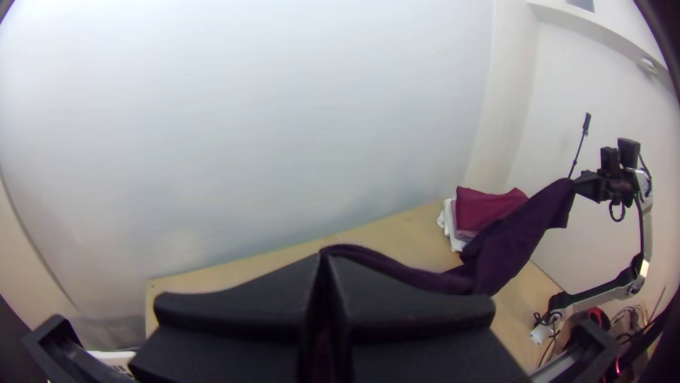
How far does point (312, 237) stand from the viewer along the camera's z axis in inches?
32.20

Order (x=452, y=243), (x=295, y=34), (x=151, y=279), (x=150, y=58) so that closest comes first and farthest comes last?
(x=150, y=58) → (x=295, y=34) → (x=151, y=279) → (x=452, y=243)

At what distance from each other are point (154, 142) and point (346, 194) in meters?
0.579

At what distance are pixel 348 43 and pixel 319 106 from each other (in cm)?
18.3

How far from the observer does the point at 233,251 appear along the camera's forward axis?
2.255 ft

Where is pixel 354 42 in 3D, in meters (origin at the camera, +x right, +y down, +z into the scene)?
(0.081, -0.391, 0.533)

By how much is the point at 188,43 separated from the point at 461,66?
92.5 cm

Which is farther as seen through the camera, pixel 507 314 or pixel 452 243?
pixel 452 243

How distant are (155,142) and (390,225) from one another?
0.763 meters

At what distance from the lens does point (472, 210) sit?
0.682m

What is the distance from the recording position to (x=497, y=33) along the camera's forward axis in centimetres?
71.9

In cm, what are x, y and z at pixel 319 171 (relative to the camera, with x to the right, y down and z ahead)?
(-1.0, -6.9, 69.4)

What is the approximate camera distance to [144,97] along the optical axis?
14.89 inches

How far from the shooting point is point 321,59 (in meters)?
0.524

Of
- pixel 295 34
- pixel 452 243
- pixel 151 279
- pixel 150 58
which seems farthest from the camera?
pixel 452 243

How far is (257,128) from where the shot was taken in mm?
544

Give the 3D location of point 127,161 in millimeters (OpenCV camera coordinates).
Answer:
(-442, -79, 418)

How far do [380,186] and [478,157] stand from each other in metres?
0.731

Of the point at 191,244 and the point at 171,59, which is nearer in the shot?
the point at 171,59

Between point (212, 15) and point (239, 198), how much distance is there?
0.454 meters

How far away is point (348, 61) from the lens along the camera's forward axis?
55.5 cm

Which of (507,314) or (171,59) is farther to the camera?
(507,314)

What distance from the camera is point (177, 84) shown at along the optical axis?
0.404 m
